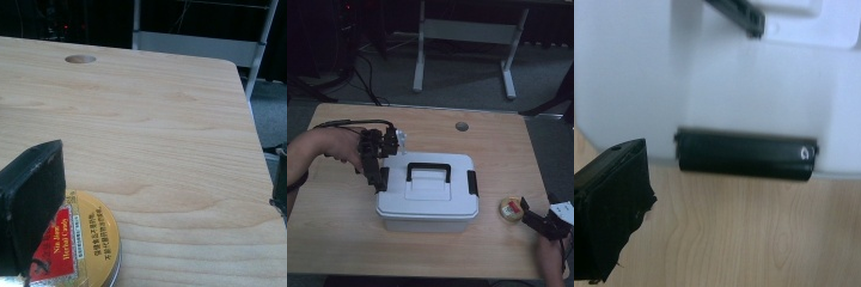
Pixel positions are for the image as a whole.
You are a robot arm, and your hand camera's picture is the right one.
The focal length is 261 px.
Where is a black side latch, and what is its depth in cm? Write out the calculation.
Location: (744, 154)
Opposite edges: (676, 148), (814, 160)
Apparent span = sqrt((814 - 676)^2 + (160 - 148)^2) = 139 px
Physical span ≈ 6.8 cm
Distance from the camera = focal length * physical span / apparent span = 261 * 6.8 / 139 = 12.8 cm
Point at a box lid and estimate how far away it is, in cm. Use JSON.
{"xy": [665, 72], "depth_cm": 12.3}
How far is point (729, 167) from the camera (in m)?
0.13
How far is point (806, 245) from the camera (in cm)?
29.5
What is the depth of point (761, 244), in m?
0.30
